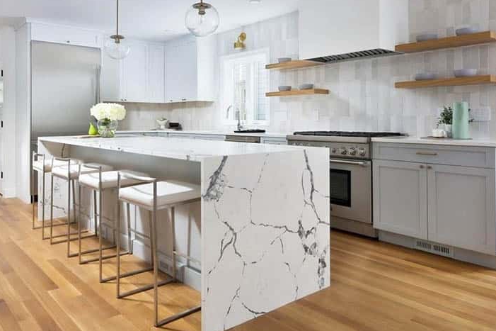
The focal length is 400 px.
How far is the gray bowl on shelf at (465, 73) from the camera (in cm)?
330.7
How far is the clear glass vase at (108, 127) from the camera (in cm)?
396.5
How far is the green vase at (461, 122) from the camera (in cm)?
326.0
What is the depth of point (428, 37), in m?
3.562
